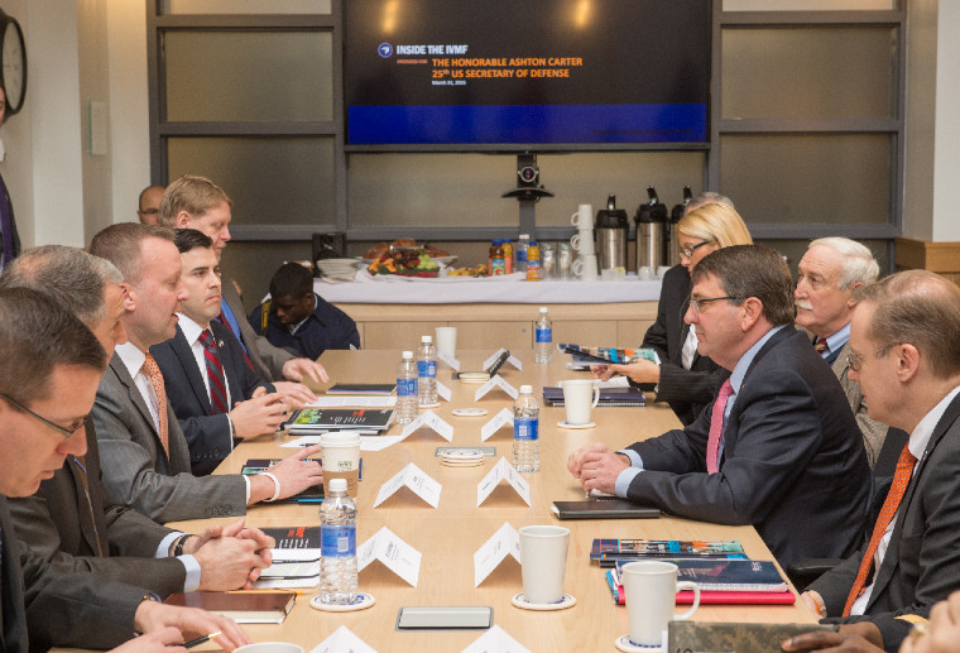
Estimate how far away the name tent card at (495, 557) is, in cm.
196.6
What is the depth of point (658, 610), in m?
1.60
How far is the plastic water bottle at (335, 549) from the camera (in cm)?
183.2
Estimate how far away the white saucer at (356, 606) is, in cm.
178.9
